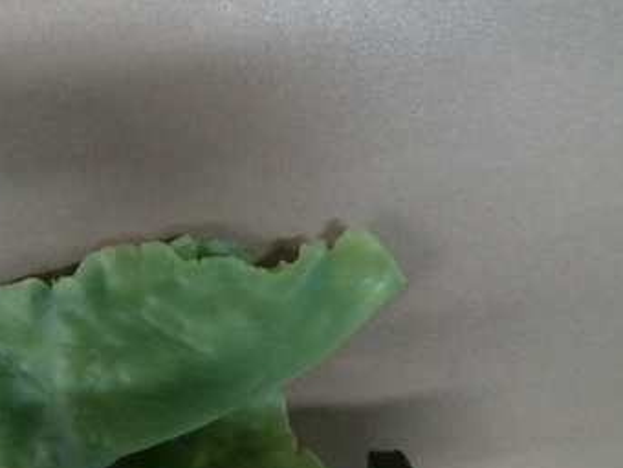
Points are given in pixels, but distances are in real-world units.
**What's the length of the vector from pixel (455, 151) to pixel (448, 382)? Round it.**
0.05 m

**Please give distance of the leaf @ (112, 450) from pixel (283, 345). Round it.**
0.05 m

**Estimate the camera's range to the leaf @ (112, 450). Round it.**
0.16 m

